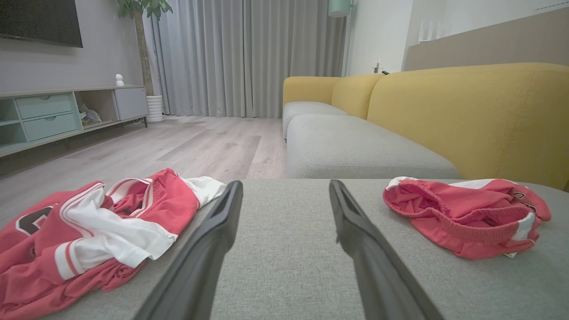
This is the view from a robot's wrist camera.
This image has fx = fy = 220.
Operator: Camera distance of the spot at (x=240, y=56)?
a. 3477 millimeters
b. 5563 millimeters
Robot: a
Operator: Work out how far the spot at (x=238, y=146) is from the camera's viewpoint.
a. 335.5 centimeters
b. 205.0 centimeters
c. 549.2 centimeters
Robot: b
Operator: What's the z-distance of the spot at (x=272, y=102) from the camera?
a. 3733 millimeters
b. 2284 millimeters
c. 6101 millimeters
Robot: a
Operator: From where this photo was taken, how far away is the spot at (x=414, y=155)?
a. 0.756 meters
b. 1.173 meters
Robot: a
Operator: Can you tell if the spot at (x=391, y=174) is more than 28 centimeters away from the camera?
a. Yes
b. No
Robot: a
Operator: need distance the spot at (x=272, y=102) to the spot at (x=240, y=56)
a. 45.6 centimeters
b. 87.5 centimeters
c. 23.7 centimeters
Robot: b
